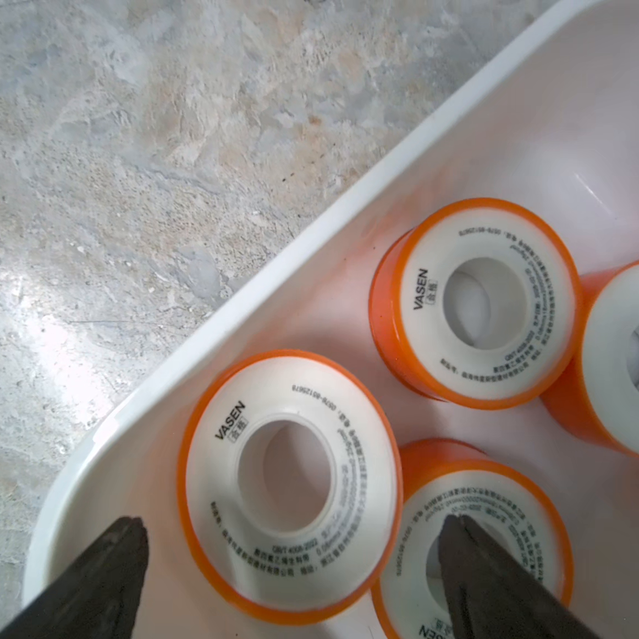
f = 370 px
1. Direction in the image for moving the white storage box at (632,122) to the orange-rimmed sealing tape at (485,241)? Answer up or down.
down
2. To drag the orange-rimmed white-faced spool at (298,441) across to the white storage box at (632,122), does it go up or down in the image?
up
3. Given that the orange-rimmed white-faced spool at (298,441) won't move, must the white storage box at (632,122) go left or right to reach it?
left
